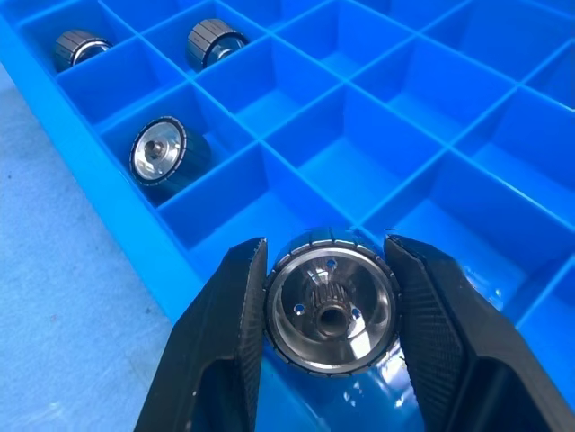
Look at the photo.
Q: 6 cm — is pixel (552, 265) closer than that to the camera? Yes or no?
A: No
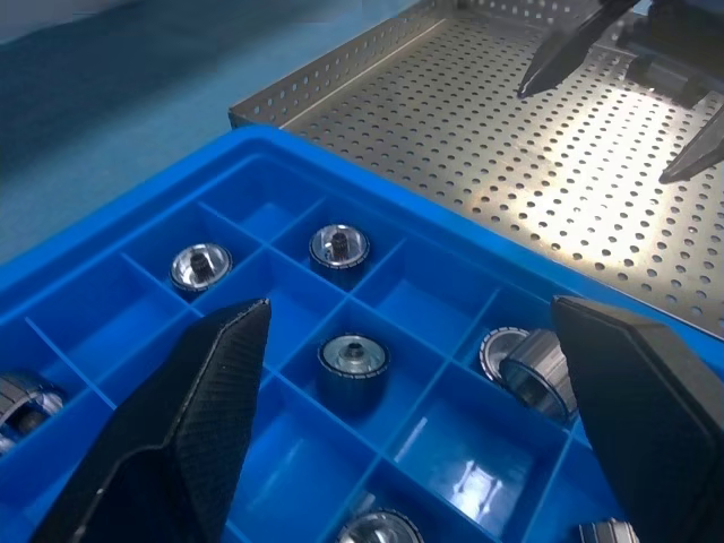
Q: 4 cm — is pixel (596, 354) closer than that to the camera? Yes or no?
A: No
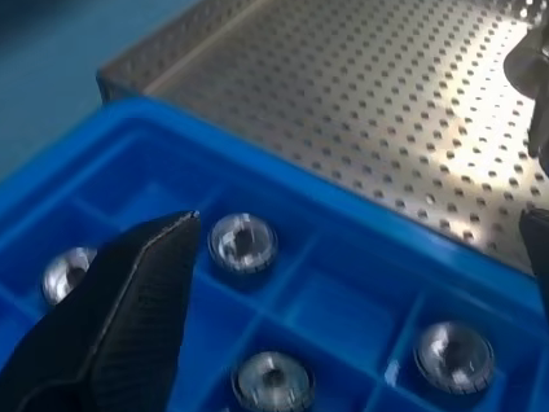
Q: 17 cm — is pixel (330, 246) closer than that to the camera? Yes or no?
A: No
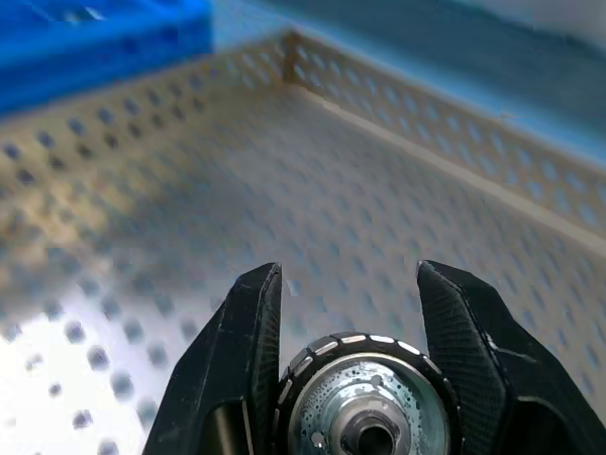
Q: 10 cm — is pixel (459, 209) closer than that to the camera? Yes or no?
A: No
